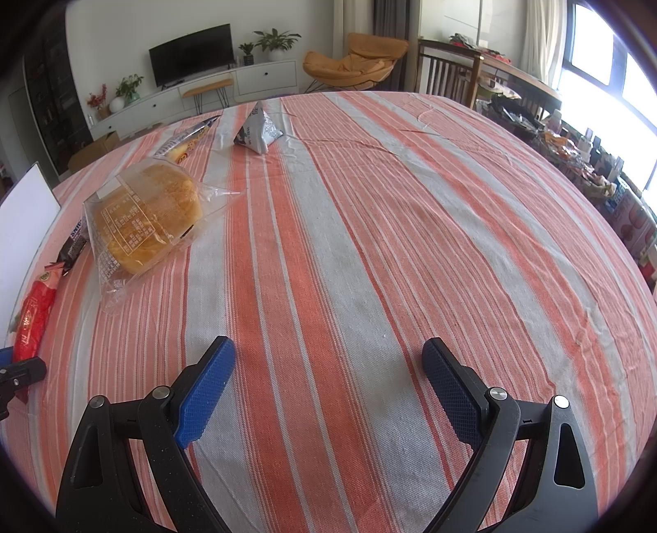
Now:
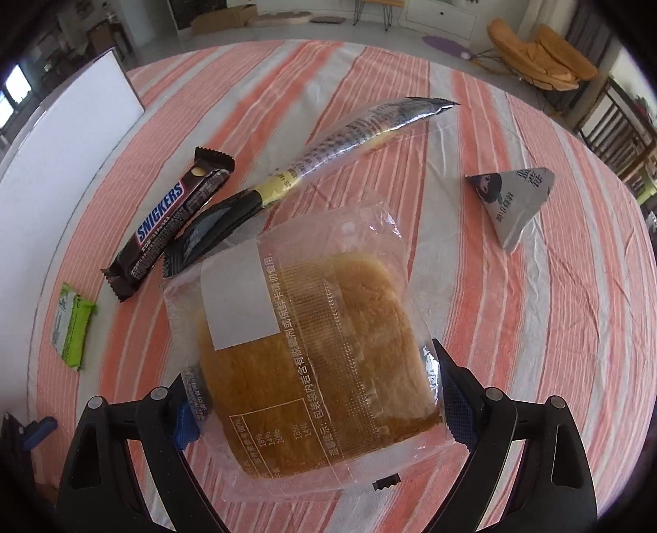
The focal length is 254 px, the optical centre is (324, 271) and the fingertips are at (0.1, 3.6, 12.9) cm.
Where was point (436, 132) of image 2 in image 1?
[218, 137]
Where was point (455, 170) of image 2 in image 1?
[228, 144]
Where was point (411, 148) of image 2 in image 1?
[203, 149]
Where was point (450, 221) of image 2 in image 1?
[224, 161]
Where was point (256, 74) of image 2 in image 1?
[122, 162]
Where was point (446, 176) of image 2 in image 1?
[222, 149]
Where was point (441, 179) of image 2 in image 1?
[219, 151]
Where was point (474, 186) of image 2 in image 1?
[238, 142]
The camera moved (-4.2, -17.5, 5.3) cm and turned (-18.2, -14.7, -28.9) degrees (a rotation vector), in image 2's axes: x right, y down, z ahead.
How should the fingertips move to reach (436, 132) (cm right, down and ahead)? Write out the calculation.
Same point in image 1: (218, 137)
Lens distortion: too large to triangulate
Depth by eye ~ 16.4 cm
Right of the camera ~ 8.8 cm
Down from the camera ~ -11.0 cm
From the fingertips = (right, down, depth) - fingertips = (8.8, -11.0, 16.4) - (0.1, 3.6, 12.9) = (8.7, -14.6, 3.5) cm
Between the fingers? no
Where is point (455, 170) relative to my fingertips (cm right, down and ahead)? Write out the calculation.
Same point in image 1: (228, 144)
Lens distortion: too large to triangulate
Depth by eye ~ 15.1 cm
Right of the camera ~ 9.2 cm
Down from the camera ~ -7.1 cm
From the fingertips = (right, down, depth) - fingertips = (9.2, -7.1, 15.1) - (0.1, 3.6, 12.9) = (9.1, -10.7, 2.2) cm
Between the fingers? no
